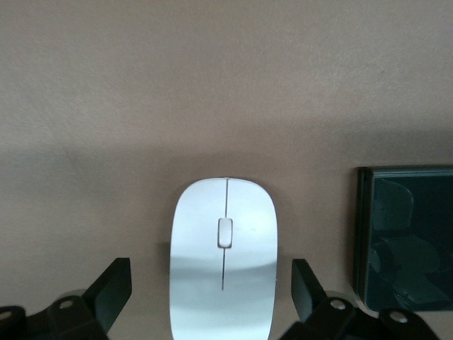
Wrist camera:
vertical distance from gripper axis to the mouse at (224, 246) (gripper frame)? Roughly is fine.

In end-effector coordinates, the vertical delta from the gripper's pointing axis to the mouse at (224, 246) is 3cm up.

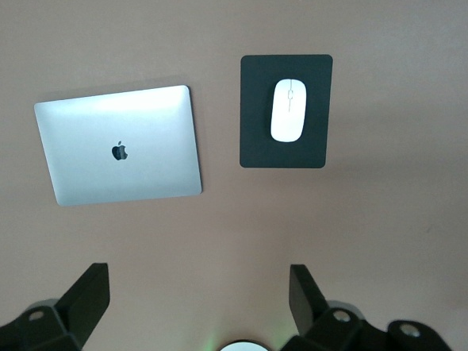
vertical distance from gripper axis to the white mouse at (289, 106) (gripper frame)? Roughly is fine.

In end-effector coordinates, the vertical delta from the gripper's pointing axis to the white mouse at (289, 106) is 13cm up.

